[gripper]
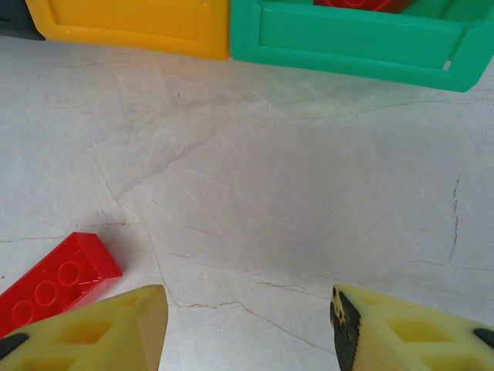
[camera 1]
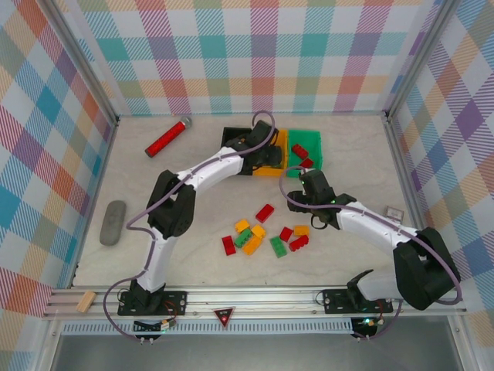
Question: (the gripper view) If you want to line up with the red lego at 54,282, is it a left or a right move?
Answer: Left

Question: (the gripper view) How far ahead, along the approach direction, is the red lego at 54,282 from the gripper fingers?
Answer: Approx. 0.053 m

